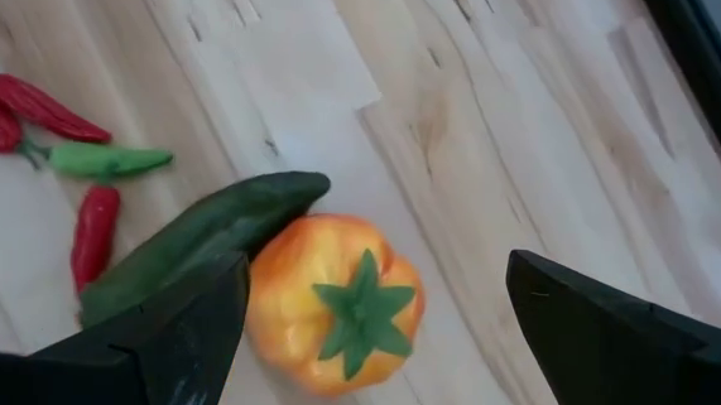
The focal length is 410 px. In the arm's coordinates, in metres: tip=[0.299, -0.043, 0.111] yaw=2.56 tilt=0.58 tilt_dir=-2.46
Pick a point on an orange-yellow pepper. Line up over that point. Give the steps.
Orange-yellow pepper: at (336, 304)
Where the gripper would land: (343, 272)
Offset right in the image ~ -0.003 m
Offset up in the image ~ -0.012 m
Image right, in the arm's axes = (cos(yaw), sin(yaw)) = (cos(2.56), sin(2.56)) = (-0.836, 0.549)
Image up, in the arm's axes = (-sin(yaw), cos(yaw)) = (-0.549, -0.836)
Move = offset right * image right + offset up * image up = -0.003 * (-0.836, 0.549) + (-0.012) * (-0.549, -0.836) = (0.009, 0.008) m
New position = tip + move = (0.299, -0.043) + (0.009, 0.008) = (0.308, -0.035) m
Length of the move = sqrt(0.009**2 + 0.008**2) = 0.012 m
Lined up already (within 0.02 m)? 0.012 < 0.02, so yes
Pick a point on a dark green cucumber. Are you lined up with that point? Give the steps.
Dark green cucumber: at (191, 241)
Where the gripper would land: (343, 272)
Offset right in the image ~ -0.063 m
Offset up in the image ~ 0.015 m
Image right, in the arm's axes = (cos(yaw), sin(yaw)) = (cos(2.56), sin(2.56)) = (-0.836, 0.549)
Image up, in the arm's axes = (-sin(yaw), cos(yaw)) = (-0.549, -0.836)
Move = offset right * image right + offset up * image up = -0.063 * (-0.836, 0.549) + 0.015 * (-0.549, -0.836) = (0.044, -0.047) m
New position = tip + move = (0.299, -0.043) + (0.044, -0.047) = (0.343, -0.090) m
Length of the move = sqrt(0.044**2 + (-0.047)**2) = 0.064 m
Lined up (within 0.02 m)? 0.064 >= 0.02, so no
